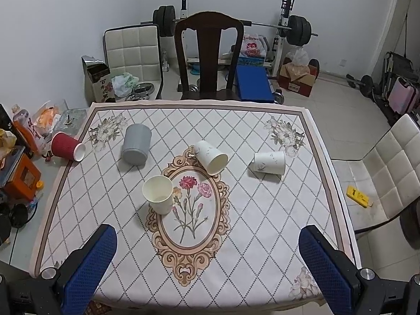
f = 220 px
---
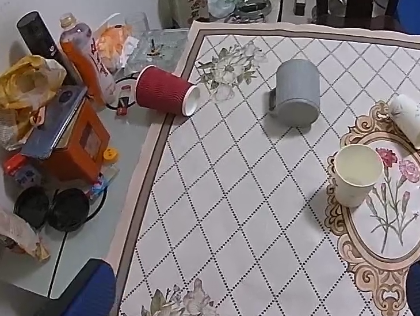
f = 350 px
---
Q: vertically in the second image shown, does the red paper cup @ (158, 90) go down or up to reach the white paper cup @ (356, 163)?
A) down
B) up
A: A
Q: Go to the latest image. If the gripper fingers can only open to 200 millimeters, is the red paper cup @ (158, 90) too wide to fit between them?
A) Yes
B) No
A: B
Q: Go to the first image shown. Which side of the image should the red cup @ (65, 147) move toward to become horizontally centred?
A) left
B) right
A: B
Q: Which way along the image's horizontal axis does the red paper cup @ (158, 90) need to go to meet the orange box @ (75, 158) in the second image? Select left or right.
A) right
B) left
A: B
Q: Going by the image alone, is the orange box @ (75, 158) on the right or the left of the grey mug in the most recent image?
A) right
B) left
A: B
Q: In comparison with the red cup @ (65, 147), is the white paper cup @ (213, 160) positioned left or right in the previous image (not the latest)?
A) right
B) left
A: A
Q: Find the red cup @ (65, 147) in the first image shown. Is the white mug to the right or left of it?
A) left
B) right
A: B
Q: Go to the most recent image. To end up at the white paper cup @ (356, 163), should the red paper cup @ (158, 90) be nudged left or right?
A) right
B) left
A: A
